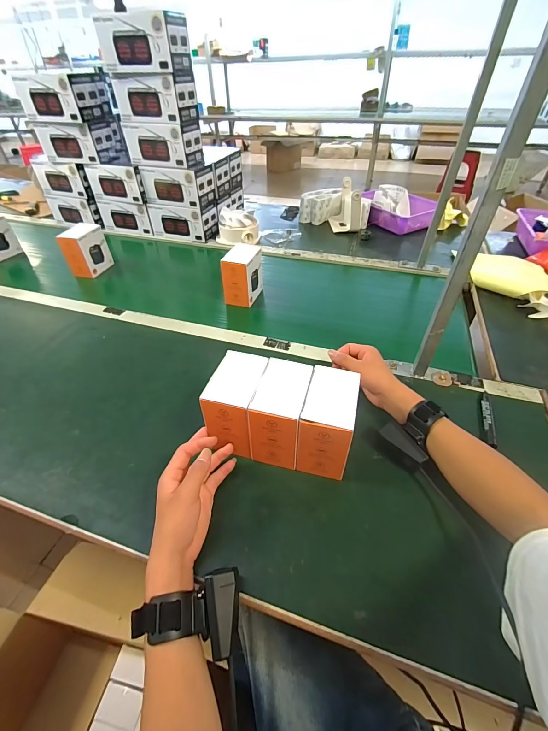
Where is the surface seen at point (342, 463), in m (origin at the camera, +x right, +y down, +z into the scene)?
(0.086, 0.124, 0.405)

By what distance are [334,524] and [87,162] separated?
115.8 cm

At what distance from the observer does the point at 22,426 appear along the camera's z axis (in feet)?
1.645

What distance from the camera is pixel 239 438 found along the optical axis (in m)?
0.430

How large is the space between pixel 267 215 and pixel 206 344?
73.1 centimetres

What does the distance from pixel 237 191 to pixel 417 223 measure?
2.042 feet

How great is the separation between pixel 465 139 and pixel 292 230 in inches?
19.67

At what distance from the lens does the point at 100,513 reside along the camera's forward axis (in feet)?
1.317

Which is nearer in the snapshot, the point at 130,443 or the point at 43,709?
the point at 130,443

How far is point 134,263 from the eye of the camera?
1142 millimetres

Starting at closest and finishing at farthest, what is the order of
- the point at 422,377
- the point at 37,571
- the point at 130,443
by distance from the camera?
1. the point at 130,443
2. the point at 422,377
3. the point at 37,571

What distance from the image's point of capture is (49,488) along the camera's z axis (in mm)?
427

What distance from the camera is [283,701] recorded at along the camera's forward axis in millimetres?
464

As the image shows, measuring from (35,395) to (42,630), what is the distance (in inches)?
24.72

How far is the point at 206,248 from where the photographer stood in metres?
1.029

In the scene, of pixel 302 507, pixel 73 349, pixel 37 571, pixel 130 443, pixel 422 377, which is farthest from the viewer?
pixel 37 571

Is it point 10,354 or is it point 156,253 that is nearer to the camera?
point 10,354

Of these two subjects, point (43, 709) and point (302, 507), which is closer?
point (302, 507)

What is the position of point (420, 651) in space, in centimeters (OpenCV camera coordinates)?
(14.0, 27.4, 30.6)

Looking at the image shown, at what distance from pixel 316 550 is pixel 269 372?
220 millimetres

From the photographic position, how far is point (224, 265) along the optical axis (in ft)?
2.325

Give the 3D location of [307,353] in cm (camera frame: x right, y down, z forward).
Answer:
(6.6, -2.3, 62.9)

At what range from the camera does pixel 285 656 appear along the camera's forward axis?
0.491 m
